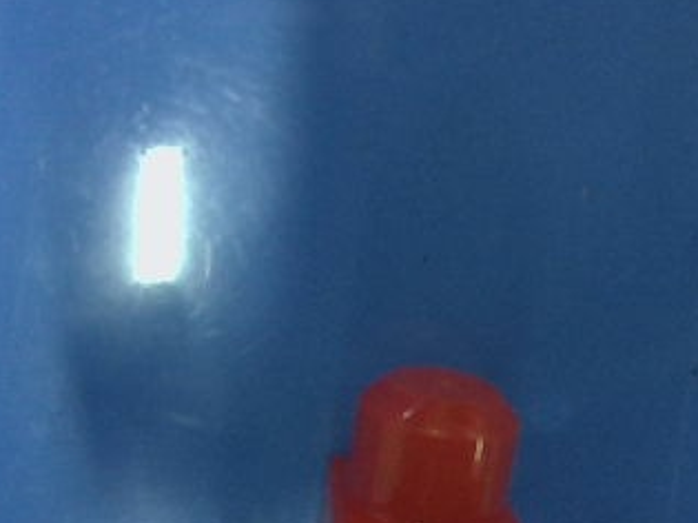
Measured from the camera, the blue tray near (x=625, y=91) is 18.3 cm away.
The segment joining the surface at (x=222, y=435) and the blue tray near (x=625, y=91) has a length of 9.6 cm.
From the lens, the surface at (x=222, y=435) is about 19.1 cm away.
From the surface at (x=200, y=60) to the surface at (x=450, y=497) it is 8.5 cm.
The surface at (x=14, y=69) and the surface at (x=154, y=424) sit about 6.8 cm from each other.
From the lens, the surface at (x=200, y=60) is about 17.7 cm away.
